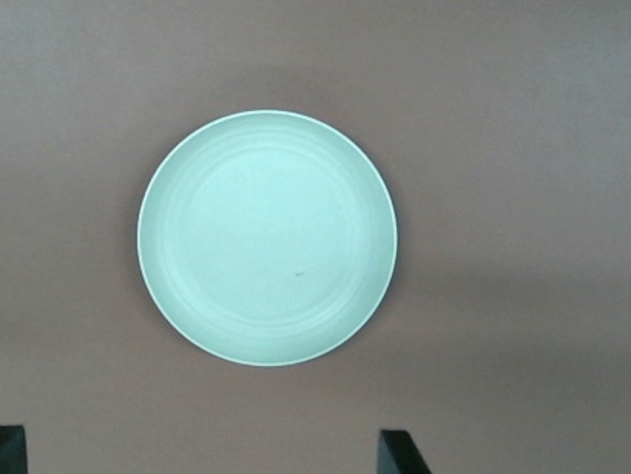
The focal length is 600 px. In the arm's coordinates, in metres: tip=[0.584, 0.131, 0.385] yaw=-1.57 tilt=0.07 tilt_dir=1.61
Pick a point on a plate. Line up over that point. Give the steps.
Plate: pixel (269, 230)
Where the gripper would land: (260, 240)
Gap right in the image ≈ 0.008 m
Gap up in the image ≈ 0.009 m
Image right, in the arm's axes = (cos(yaw), sin(yaw)) = (cos(-1.57), sin(-1.57)) = (0.001, -1.000)
Image up, in the arm's axes = (-sin(yaw), cos(yaw)) = (1.000, 0.001)
Move = gap right × image right + gap up × image up = 0.008 × (0.001, -1.000) + 0.009 × (1.000, 0.001) = (0.009, -0.008) m
Target = tip + move = (0.584, 0.131) + (0.009, -0.008) = (0.593, 0.123) m
Length of the move = √(0.009² + (-0.008)²) = 0.012 m
Already lined up (within 0.02 m)? 0.012 < 0.02, so yes
